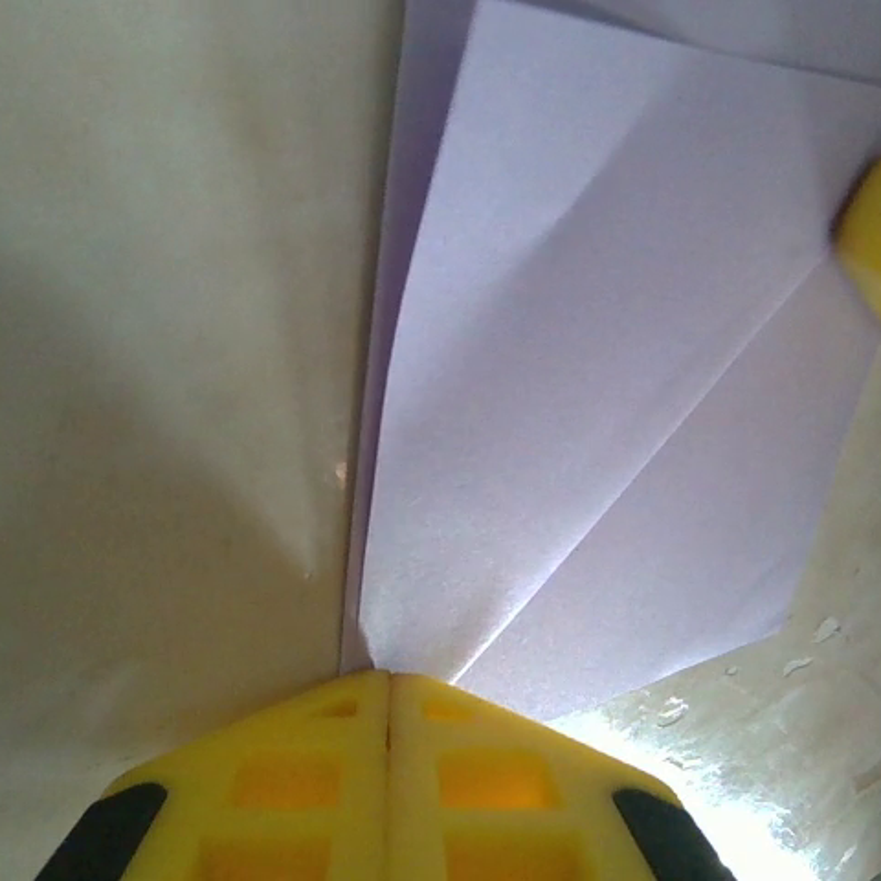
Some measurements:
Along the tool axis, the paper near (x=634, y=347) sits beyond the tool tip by 0.7 in.
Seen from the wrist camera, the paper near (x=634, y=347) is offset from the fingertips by 1.2 in right.
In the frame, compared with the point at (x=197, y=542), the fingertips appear lower.
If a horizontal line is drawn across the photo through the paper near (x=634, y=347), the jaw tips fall below it.
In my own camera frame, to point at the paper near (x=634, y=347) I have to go up.
